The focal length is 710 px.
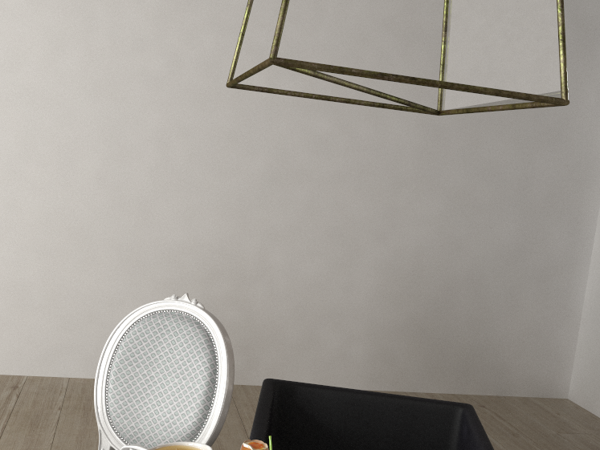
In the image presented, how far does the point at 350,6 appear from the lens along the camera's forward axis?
3.54 m

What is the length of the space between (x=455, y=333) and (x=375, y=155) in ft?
3.53

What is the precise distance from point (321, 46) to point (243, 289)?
1.27m

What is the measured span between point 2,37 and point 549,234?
295cm

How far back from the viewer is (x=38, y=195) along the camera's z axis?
3.30 m

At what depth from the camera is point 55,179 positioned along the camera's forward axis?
332 centimetres

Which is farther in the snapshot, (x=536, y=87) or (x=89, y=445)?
(x=89, y=445)

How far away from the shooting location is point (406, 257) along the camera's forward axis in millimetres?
3764

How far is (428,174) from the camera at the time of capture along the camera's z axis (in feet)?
12.3

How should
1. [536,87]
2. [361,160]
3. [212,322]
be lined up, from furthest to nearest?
[361,160]
[212,322]
[536,87]

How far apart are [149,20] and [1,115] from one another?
812mm

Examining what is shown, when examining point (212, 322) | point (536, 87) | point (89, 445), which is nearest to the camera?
point (536, 87)

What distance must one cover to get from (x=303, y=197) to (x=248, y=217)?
0.97 ft

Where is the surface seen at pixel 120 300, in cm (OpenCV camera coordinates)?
(-88, 37, 345)

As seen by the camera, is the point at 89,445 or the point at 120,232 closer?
the point at 89,445

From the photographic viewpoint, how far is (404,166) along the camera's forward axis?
370 cm

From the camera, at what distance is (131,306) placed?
346 cm

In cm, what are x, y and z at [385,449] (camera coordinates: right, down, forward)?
(23, 60, 188)

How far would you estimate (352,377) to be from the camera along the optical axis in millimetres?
3775

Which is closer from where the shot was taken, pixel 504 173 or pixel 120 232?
pixel 120 232

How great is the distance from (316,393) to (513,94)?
1323mm

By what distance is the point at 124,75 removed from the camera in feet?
10.9

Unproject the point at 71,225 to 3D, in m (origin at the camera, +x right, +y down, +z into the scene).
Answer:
(-1.09, 0.00, 3.36)
